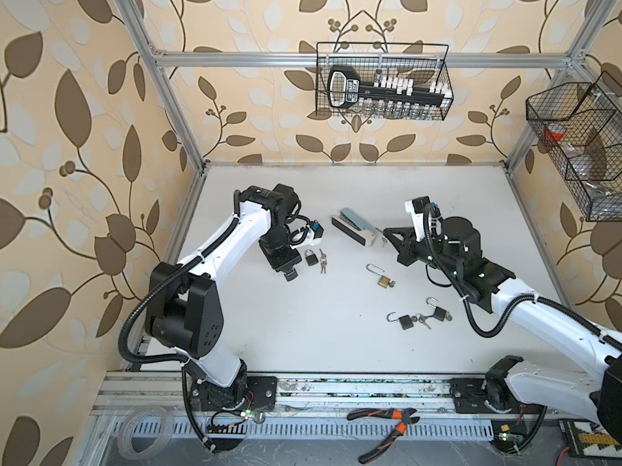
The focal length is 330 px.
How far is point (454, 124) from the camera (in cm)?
112.8
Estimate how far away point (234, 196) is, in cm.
59.9
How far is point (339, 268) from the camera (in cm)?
96.8
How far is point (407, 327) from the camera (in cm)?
85.5
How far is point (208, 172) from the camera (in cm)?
122.6
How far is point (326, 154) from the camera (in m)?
1.24
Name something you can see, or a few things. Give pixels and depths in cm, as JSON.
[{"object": "keys between black padlocks", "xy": [421, 318], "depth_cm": 86.6}, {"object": "red capped item in basket", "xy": [555, 131], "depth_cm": 89.1}, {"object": "orange black pliers", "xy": [405, 417], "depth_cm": 71.6}, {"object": "black socket tool set", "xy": [376, 94], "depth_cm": 84.0}, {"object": "aluminium base rail", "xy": [305, 407], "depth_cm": 73.8}, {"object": "brass padlock", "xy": [383, 282], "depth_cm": 92.8}]
